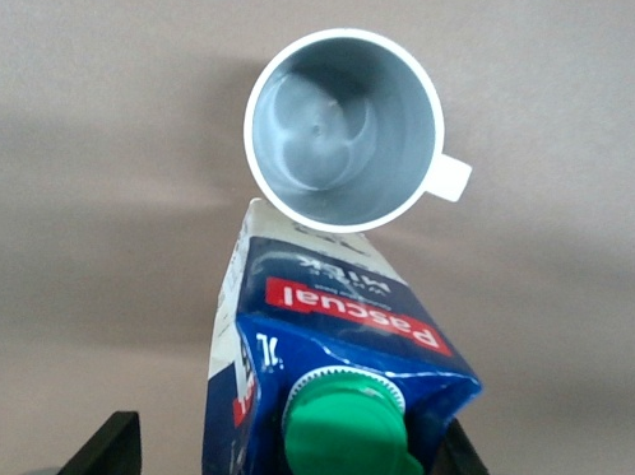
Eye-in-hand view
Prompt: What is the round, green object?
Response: A screw cap.

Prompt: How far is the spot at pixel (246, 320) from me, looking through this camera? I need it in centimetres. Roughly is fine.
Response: 12 cm

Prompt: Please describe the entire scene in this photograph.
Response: The photograph looks down on a plain, brownish-grey surface. An empty white mug with a handle stands next to a blue and white Pascual milk carton with a green cap. Dark parts of what appears to be a gripper are visible along the bottom edge.

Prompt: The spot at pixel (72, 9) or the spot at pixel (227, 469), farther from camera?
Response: the spot at pixel (72, 9)

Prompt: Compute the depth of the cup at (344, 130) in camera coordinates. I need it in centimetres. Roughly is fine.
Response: 30 cm

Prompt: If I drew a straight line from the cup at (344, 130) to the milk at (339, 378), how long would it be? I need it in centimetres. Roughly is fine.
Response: 21 cm

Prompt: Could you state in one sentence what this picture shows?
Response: The picture shows a carton of Pascual milk beside an empty white mug on a plain surface.

